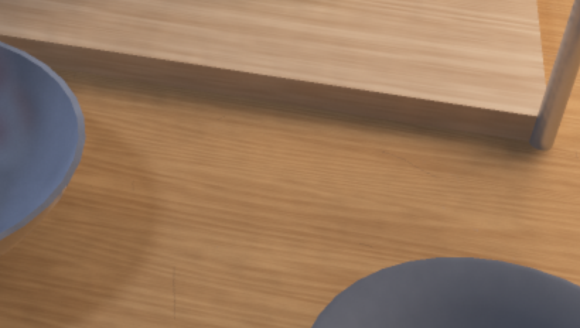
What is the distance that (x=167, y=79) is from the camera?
0.554 meters

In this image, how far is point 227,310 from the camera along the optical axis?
1.408 feet

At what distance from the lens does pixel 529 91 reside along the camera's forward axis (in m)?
0.558

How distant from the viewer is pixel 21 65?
481mm

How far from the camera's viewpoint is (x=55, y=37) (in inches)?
21.79

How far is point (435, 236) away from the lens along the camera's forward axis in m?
0.481
